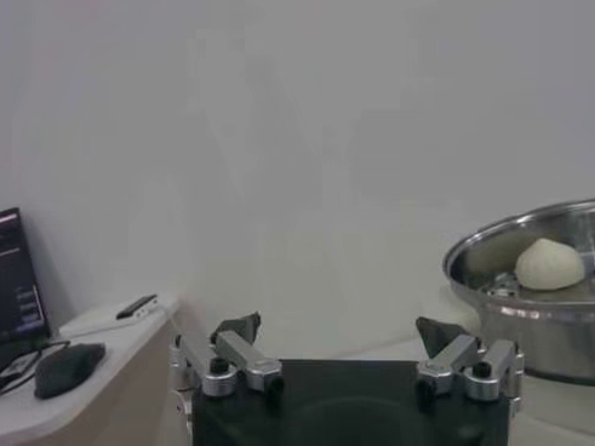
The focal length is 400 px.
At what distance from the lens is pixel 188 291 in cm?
78.4

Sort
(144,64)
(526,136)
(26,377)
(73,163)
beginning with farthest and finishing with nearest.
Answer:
1. (73,163)
2. (144,64)
3. (526,136)
4. (26,377)

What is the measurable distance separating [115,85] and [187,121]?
143 mm

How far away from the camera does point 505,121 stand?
638 millimetres

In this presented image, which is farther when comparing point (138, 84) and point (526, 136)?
point (138, 84)

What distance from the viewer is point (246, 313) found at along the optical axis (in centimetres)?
77.6

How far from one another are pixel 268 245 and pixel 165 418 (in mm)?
439

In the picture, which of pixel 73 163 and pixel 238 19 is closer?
pixel 238 19

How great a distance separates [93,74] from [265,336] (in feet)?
1.874

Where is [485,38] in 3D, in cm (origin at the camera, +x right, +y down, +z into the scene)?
(30.1, -29.6, 61.7)

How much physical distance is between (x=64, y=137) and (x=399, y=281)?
671mm

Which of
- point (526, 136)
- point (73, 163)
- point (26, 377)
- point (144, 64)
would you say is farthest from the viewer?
point (73, 163)

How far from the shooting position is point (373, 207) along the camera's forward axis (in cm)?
70.1

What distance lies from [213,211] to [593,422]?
617 mm

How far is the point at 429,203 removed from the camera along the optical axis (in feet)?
2.245

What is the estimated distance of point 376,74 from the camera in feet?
2.149

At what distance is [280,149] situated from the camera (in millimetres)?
705

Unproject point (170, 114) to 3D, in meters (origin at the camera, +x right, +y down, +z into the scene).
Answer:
(-0.224, -0.192, 0.722)

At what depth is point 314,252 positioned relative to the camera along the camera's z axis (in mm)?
733

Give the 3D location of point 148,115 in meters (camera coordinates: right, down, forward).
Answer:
(-0.265, -0.191, 0.729)

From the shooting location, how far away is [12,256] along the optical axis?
0.793 m

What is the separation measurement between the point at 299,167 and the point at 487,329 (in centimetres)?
43.2

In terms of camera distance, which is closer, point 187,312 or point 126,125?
point 126,125
